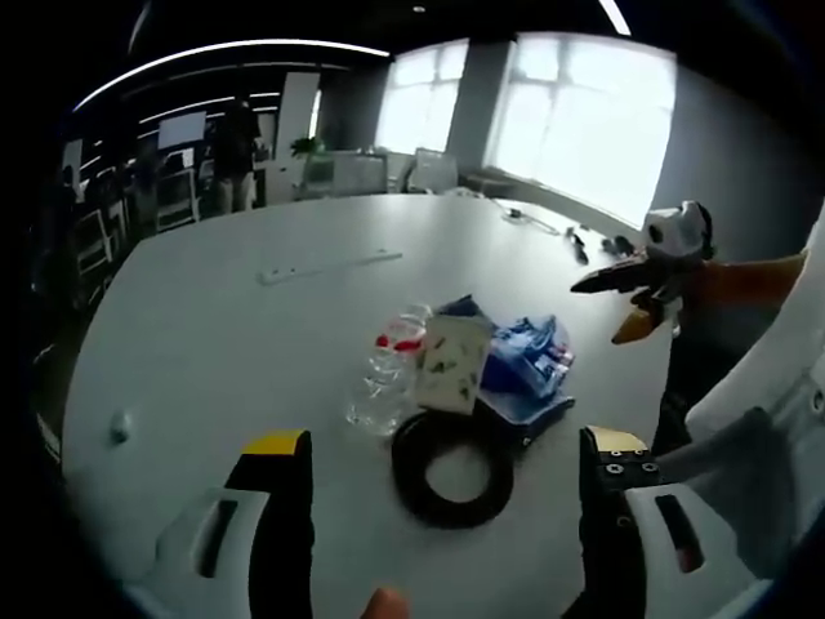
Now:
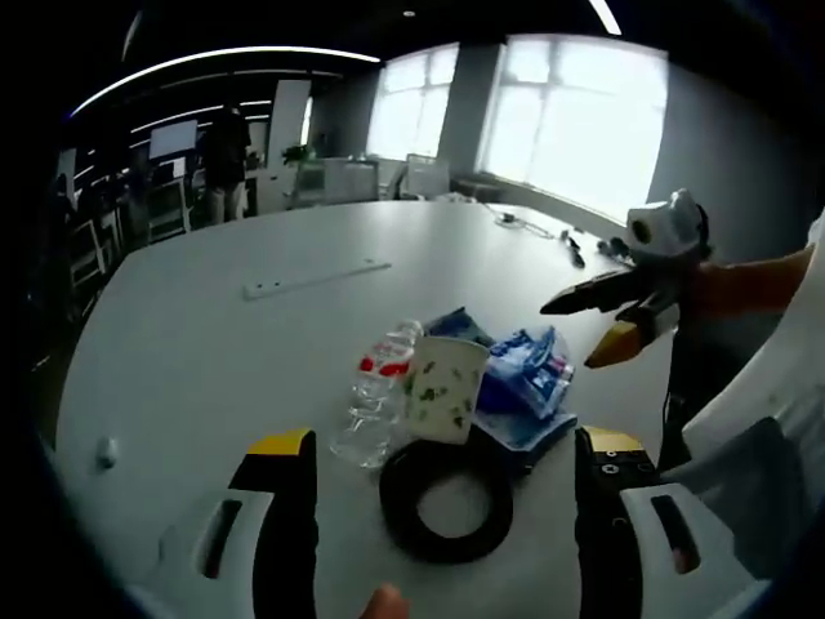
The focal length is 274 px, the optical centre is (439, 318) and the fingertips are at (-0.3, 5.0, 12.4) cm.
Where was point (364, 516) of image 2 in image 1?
[377, 480]
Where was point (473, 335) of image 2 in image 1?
[479, 321]
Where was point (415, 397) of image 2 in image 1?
[426, 371]
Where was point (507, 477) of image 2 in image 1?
[508, 450]
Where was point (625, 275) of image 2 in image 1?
[640, 264]
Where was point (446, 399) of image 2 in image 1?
[454, 372]
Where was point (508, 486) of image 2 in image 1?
[509, 458]
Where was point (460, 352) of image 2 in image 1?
[468, 330]
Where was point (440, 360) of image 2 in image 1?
[450, 336]
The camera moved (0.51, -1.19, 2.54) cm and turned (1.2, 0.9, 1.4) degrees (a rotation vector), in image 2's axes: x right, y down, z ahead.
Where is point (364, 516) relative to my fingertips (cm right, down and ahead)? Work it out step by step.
Same point in image 1: (377, 480)
Lens distortion: too large to triangulate
Depth ≈ 16.4 cm
Right of the camera ≈ -5.8 cm
Down from the camera ≈ 15.2 cm
Offset = (right, down, depth) − fingertips = (-5.8, 15.2, 16.4) − (-0.3, 5.0, 12.4) = (-5.5, 10.2, 4.0) cm
Between the fingers? no
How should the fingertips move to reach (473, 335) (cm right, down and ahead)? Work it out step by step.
Same point in image 1: (479, 321)
Lens distortion: small
Corrected for the turn = (479, 321) rotated by (-1.2, -0.9, -1.4) degrees = (475, 326)
Parallax in y = 326 − 335 = -9 px, too small to triangulate
Depth ≈ 36.5 cm
Right of the camera ≈ 4.6 cm
Down from the camera ≈ 2.4 cm
Offset = (right, down, depth) − fingertips = (4.6, 2.4, 36.5) − (-0.3, 5.0, 12.4) = (4.9, -2.6, 24.1) cm
Between the fingers? no
